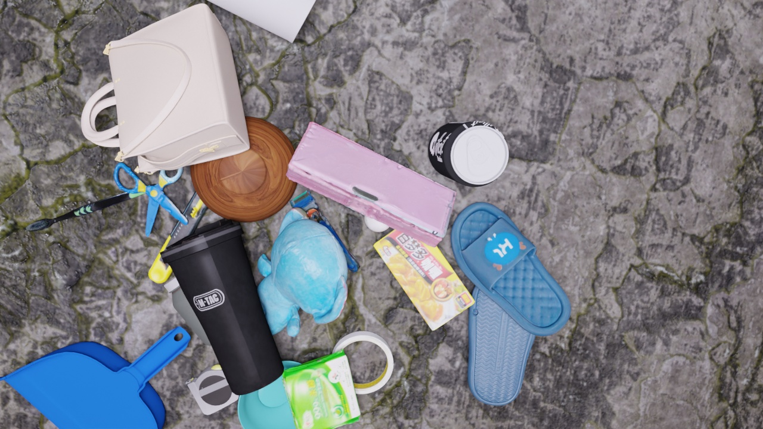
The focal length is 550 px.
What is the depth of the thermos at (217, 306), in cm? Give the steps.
Opposite edges: (196, 230), (274, 380)
Physical span across the view ≈ 22.1 cm
Apparent span = sqrt((274 - 196)^2 + (380 - 230)^2) = 169 px
Depth = focal length * physical span / apparent span = 550 * 22.1 / 169 = 71.9 cm
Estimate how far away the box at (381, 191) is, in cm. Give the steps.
Opposite edges: (296, 148), (448, 222)
Physical span across the view ≈ 23.2 cm
Apparent span = sqrt((448 - 296)^2 + (222 - 148)^2) = 169 px
Depth = focal length * physical span / apparent span = 550 * 23.2 / 169 = 75.5 cm
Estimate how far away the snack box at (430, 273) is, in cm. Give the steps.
Opposite edges: (394, 229), (454, 317)
Physical span across the view ≈ 15.3 cm
Apparent span = sqrt((454 - 394)^2 + (317 - 229)^2) = 107 px
Depth = focal length * physical span / apparent span = 550 * 15.3 / 107 = 78.6 cm
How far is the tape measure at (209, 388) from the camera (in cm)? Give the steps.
Opposite edges: (201, 373), (223, 408)
Physical span across the view ≈ 6.2 cm
Apparent span = sqrt((223 - 201)^2 + (408 - 373)^2) = 41 px
Depth = focal length * physical span / apparent span = 550 * 6.2 / 41 = 83.2 cm
